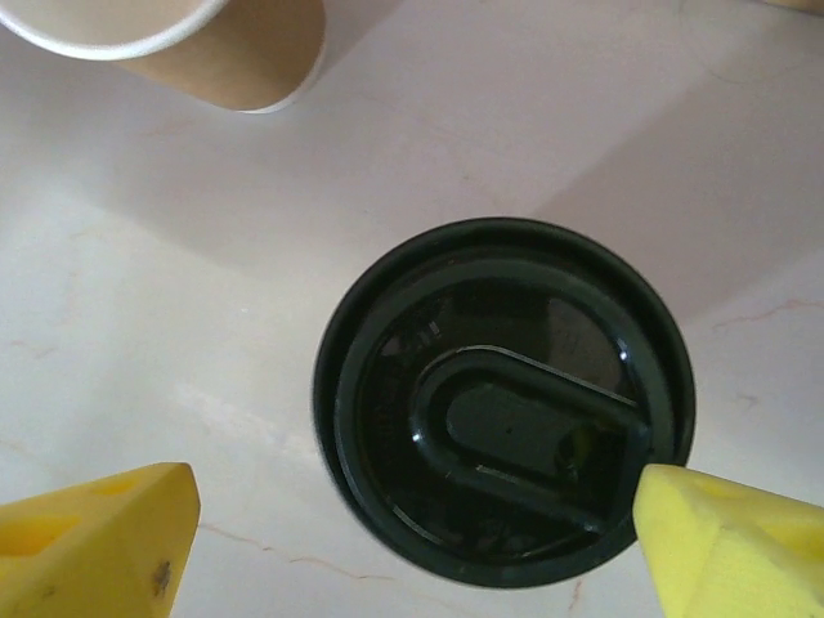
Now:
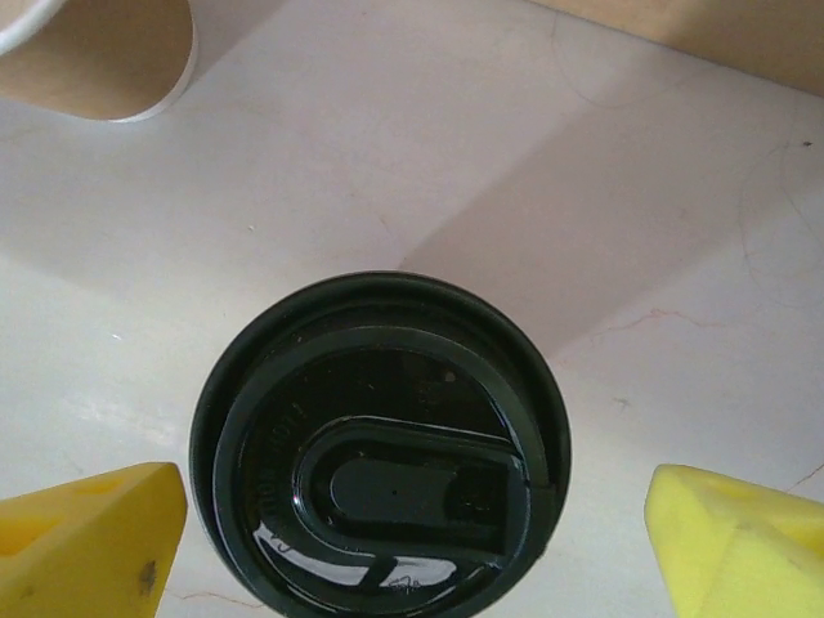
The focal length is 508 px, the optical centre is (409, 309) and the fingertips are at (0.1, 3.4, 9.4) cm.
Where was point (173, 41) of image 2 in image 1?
[309, 34]
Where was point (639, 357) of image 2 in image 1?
[770, 351]
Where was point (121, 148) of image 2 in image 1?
[255, 137]
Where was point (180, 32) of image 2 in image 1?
[315, 27]
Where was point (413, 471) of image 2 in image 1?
[531, 413]
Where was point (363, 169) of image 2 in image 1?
[477, 152]
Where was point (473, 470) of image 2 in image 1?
[592, 425]
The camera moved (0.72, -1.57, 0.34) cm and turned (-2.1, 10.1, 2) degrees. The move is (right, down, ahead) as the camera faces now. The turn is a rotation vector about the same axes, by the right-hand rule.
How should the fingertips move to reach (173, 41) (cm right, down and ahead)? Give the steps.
Same point in image 1: (309, 34)
Lens distortion: small
Without the rotation = (309, 34) rotated by (2.1, -10.1, -2) degrees = (197, -1)
Shift in y = -1 − 41 = -42 px
Pixels from centre = -1 − 309 = -310 px
Depth = (focal length × move down − pixels from centre × move ahead) ÷ shift = (508 × (-1.57) − (-310) × 0.34) ÷ (-42) = (-797.56 − (-105.4)) ÷ (-42) = -692.16 ÷ (-42) = 16.5 cm
Right of the camera ≈ -7.8 cm
Down from the camera ≈ -8.8 cm
From the fingertips = (right, down, depth) − fingertips = (-7.8, -8.8, 16.5) − (0.1, 3.4, 9.4) = (-7.9, -12.2, 7.1) cm
Between the fingers? no
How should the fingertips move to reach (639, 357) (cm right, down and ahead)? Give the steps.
Same point in image 1: (770, 351)
Lens distortion: small
Without the rotation = (770, 351) rotated by (2.1, -10.1, -2) degrees = (649, 319)
Shift in y = 319 − 357 = -38 px
Pixels from centre = 319 − 309 = 10 px
Depth = (focal length × move down − pixels from centre × move ahead) ÷ shift = (508 × (-1.57) − 10 × 0.34) ÷ (-38) = (-797.56 − 3.4) ÷ (-38) = -800.96 ÷ (-38) = 21.1 cm
Right of the camera = (x − centre x) × depth ÷ focal length = (639 − 409) × 21.1 ÷ 508 = 9.6 cm
Down from the camera = (y − centre y) × depth ÷ focal length = (357 − 309) × 21.1 ÷ 508 = 2.0 cm
From the fingertips = (right, down, depth) − fingertips = (9.6, 2.0, 21.1) − (0.1, 3.4, 9.4) = (9.5, -1.4, 11.7) cm
Between the fingers? no
